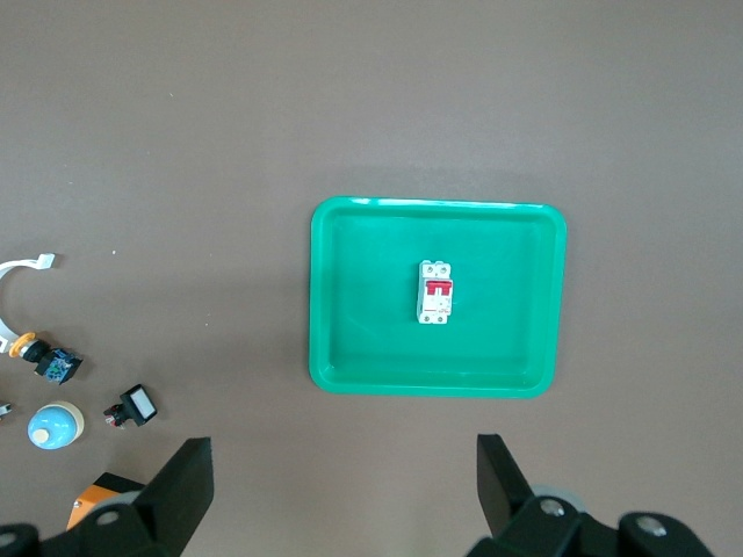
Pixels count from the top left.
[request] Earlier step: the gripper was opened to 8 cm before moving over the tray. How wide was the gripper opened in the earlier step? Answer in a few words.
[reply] 8 cm
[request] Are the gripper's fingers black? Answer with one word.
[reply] Yes
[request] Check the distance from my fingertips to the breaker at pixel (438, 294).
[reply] 404 millimeters.
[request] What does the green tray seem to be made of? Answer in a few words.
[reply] Smooth, shiny plastic
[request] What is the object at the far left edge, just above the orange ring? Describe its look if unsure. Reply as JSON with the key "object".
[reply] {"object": "curved white piece"}
